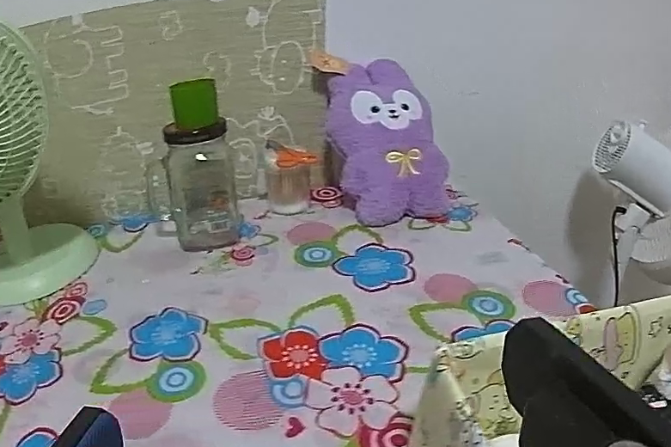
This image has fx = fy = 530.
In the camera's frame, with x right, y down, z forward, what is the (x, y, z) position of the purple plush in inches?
1.9, -7.3, 25.0
